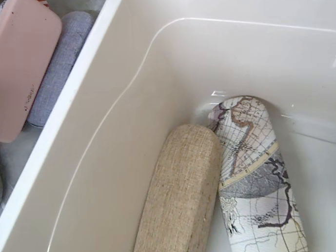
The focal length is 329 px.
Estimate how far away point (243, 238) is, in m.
0.263
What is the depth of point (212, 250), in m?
0.300
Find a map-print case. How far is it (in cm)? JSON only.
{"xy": [261, 188], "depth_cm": 27.7}
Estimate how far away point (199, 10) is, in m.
0.256
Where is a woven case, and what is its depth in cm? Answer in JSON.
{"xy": [174, 223], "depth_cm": 27.2}
